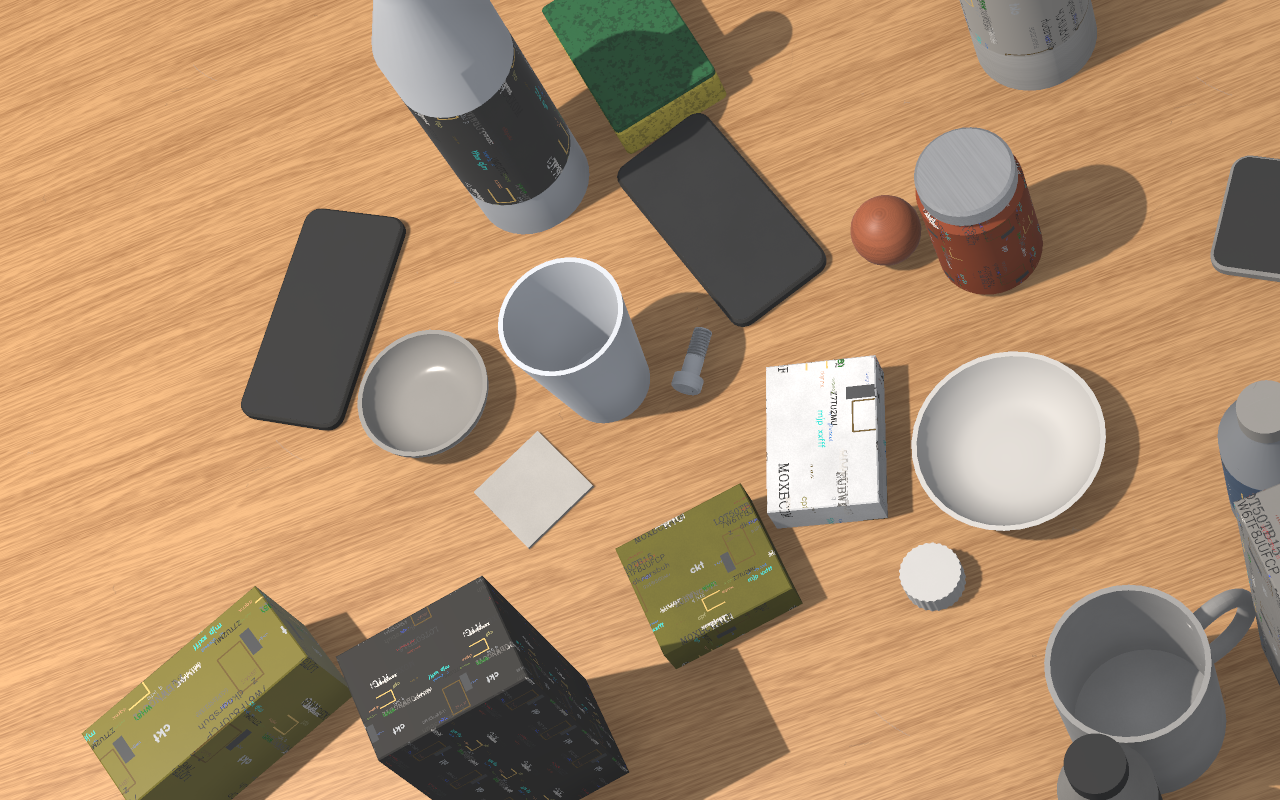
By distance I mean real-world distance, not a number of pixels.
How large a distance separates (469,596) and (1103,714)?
1.165 feet

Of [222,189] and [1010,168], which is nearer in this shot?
[1010,168]

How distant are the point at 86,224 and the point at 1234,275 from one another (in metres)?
0.774

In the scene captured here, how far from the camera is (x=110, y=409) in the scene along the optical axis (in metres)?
1.615

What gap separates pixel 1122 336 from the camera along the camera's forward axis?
143.0 centimetres

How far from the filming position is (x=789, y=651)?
1.410 meters

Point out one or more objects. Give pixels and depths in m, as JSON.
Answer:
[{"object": "cup", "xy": [570, 332], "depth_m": 1.502}, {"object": "phone", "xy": [721, 219], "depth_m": 1.530}]

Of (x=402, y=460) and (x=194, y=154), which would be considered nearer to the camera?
(x=402, y=460)

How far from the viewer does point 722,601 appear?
140.3 cm

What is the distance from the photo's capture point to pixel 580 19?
1.592 meters

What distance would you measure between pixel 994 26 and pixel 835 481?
290 mm

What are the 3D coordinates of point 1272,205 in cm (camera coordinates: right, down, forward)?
(37.0, -11.4, 142.8)

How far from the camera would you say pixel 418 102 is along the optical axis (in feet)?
4.713

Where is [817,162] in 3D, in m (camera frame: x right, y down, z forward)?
(0.112, -0.149, 1.537)

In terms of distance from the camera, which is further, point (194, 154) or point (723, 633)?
point (194, 154)

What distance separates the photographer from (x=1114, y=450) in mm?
1403

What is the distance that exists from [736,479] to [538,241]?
0.222 m

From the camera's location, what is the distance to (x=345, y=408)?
1.558 m
